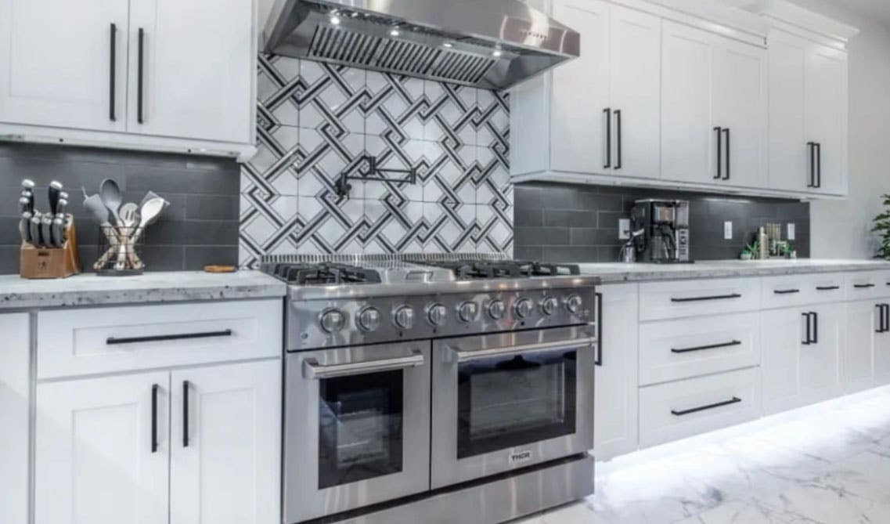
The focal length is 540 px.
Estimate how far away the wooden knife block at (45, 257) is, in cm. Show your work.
Endpoints: (70, 215), (70, 276)
True size: about 18.3 cm
Size in pixels = 276 - 215 = 61 px
Depth = focal length * true size / size in pixels = 540 * 18.3 / 61 = 162.0 cm
